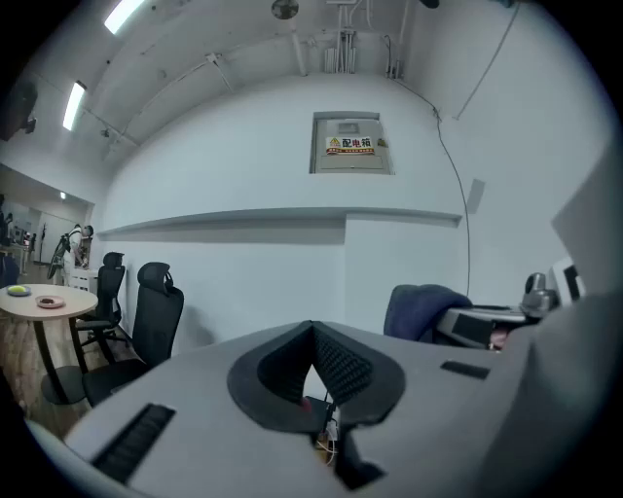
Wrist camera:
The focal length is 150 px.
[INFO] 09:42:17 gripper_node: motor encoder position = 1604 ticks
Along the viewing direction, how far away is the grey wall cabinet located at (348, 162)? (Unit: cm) 76.2
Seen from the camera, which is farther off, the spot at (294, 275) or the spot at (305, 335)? spot at (294, 275)
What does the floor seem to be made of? Wood or wood-look planks
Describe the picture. A wide-angle view from a gripper over a pale table in a white-walled room, with black office chairs and a small round table on the left.
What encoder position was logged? 1604 ticks
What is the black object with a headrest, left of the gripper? An office chair
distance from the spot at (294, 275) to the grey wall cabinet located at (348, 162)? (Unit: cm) 72.2
